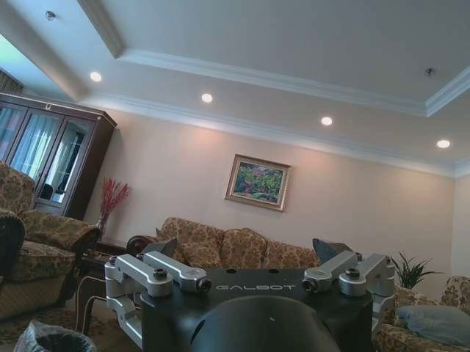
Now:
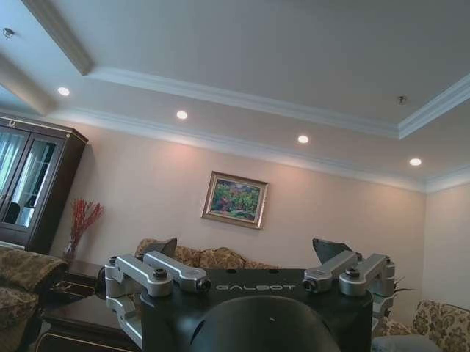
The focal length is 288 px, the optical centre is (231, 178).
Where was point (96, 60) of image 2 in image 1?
[128, 43]
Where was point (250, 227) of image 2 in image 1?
[272, 209]
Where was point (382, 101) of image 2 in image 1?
[409, 75]
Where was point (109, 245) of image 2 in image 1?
[136, 223]
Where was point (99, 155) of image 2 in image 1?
[127, 138]
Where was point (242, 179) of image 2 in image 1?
[265, 162]
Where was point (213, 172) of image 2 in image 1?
[236, 155]
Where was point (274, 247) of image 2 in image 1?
[296, 229]
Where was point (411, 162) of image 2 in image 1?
[439, 144]
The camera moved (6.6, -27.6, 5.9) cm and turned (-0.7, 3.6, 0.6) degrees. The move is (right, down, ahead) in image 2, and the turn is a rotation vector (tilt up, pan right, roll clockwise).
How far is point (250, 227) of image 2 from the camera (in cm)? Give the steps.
Same point in image 1: (272, 209)
Lens distortion: small
With the camera's turn undone = (272, 209) rotated by (0.7, -3.6, -0.6) degrees = (254, 205)
Parallax in y = 205 - 227 = -22 px
Pixels from centre = 205 - 178 = 27 px
Depth = (focal length * move down - pixels from centre * move ahead) / parallax = (288 * (-27.6) - 27 * 5.9) / (-22) = (-7948.8 - 159.3) / (-22) = -8108.1 / (-22) = 368.6 cm
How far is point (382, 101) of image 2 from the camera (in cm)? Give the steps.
Same point in image 1: (409, 75)
Lens distortion: small
With the camera's turn undone = (409, 75) rotated by (0.7, -3.6, -0.6) degrees = (385, 73)
Parallax in y = 73 - 101 = -28 px
Pixels from centre = 73 - 178 = -105 px
Depth = (focal length * move down - pixels from centre * move ahead) / parallax = (288 * (-27.6) - (-105) * 5.9) / (-28) = (-7948.8 - (-619.5)) / (-28) = -7329.3 / (-28) = 261.8 cm
